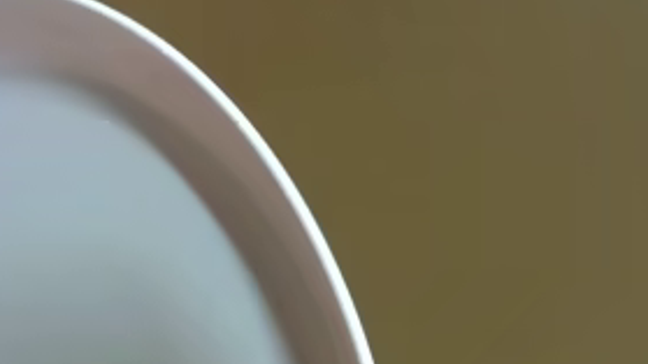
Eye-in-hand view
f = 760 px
The image puts pixel (481, 96) at a depth of 46.6 cm.
Seen from the camera, pixel (465, 96) lies at a depth of 47.0 cm.
The image puts pixel (609, 140) at a depth of 44.7 cm.
Pixel (563, 226) sits 47.8 cm from the camera.
The real-world distance between pixel (481, 96) and pixel (442, 10) is approximately 5.7 cm.
From pixel (161, 30) to pixel (563, 226) it is 29.5 cm.
From where the picture was taken, pixel (442, 10) is about 45.6 cm away.
